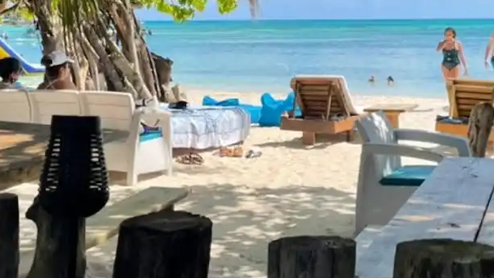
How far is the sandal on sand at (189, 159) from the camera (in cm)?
826.6
